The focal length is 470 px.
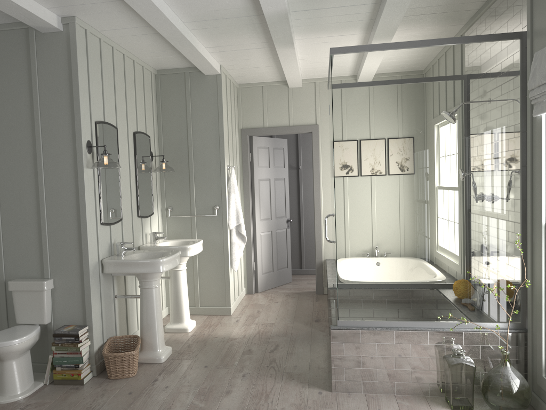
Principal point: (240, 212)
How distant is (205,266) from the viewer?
211 inches

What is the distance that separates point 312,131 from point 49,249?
11.8ft

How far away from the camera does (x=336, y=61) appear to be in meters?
3.18

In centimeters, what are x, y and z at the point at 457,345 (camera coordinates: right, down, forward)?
(144, 88, 312)

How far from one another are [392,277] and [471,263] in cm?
51

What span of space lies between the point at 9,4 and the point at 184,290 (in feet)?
9.57

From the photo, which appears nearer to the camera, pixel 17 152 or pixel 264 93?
pixel 17 152

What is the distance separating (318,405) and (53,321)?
2.15 m

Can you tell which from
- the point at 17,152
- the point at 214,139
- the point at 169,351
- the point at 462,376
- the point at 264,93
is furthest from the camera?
the point at 264,93

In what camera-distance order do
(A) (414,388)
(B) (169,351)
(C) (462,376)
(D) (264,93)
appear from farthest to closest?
(D) (264,93) > (B) (169,351) > (A) (414,388) > (C) (462,376)

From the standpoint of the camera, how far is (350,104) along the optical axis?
318cm

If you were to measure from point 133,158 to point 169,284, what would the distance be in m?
1.60

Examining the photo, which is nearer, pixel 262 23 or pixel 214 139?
pixel 262 23

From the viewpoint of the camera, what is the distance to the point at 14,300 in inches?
145

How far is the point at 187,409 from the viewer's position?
311cm

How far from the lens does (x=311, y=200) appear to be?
24.3ft

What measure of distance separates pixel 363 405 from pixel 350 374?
234mm

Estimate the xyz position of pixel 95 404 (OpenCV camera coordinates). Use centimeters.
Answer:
(-100, 132, 324)

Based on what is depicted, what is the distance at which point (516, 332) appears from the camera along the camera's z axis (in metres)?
3.22

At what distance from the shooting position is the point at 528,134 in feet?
9.60

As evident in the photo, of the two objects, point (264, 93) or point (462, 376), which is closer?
point (462, 376)

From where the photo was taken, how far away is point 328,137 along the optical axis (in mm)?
6028

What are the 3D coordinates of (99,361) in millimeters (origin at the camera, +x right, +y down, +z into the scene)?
(-1135, 1199, 3802)
